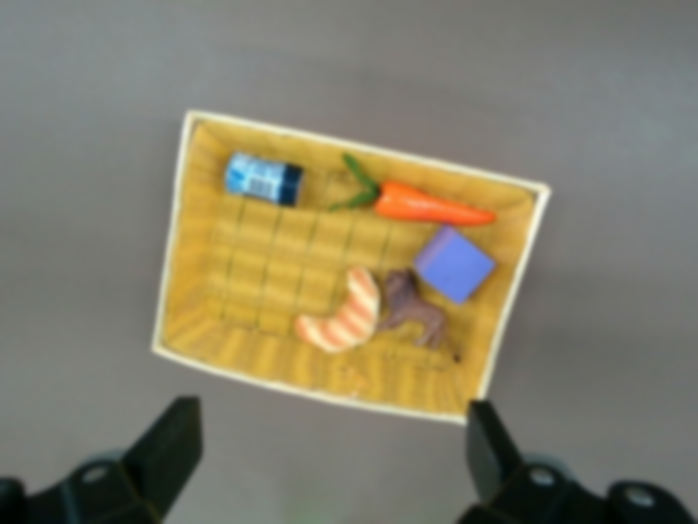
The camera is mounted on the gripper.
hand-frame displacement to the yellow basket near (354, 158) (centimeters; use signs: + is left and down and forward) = (-0.1, -10.9, 26.3)
